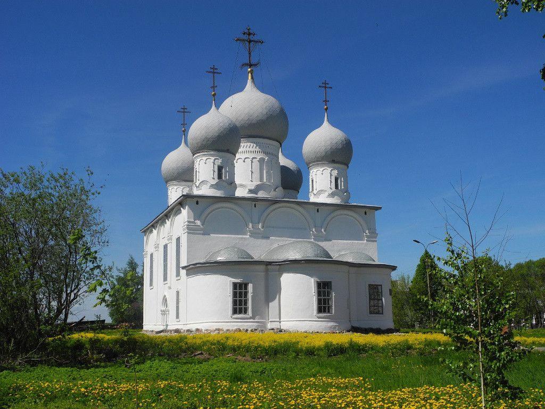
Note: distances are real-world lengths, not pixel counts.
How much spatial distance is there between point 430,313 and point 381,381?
23.3 meters

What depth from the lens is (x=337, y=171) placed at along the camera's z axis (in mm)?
28938

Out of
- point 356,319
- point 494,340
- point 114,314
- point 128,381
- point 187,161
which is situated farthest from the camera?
point 187,161

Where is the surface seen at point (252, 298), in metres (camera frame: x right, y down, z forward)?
(-0.78, 3.65, 22.61)

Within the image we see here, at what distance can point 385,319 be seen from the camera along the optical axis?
82.1ft

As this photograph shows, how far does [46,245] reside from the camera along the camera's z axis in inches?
599

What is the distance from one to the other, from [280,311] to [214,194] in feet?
20.3

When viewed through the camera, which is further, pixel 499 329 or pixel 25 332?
pixel 25 332

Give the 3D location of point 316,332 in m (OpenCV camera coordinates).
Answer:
(1.65, 4.76, 21.59)

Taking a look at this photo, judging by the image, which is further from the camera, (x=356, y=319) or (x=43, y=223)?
(x=356, y=319)

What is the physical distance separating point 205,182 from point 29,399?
1656 centimetres

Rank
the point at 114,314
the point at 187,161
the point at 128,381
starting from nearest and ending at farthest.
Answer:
the point at 114,314, the point at 128,381, the point at 187,161

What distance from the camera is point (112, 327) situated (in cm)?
1209

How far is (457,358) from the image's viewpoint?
1421 centimetres

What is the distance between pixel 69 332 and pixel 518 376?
1019 cm

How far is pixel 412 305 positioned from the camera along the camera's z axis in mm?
39969

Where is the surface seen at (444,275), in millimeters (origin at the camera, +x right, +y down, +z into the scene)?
(2247, 923, 7609)

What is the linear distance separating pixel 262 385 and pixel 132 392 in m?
2.34

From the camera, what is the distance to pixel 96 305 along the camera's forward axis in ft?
27.1

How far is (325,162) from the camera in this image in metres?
29.0

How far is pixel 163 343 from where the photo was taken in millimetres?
17328

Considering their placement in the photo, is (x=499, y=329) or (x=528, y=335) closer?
(x=499, y=329)

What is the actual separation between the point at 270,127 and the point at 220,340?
13.1 m
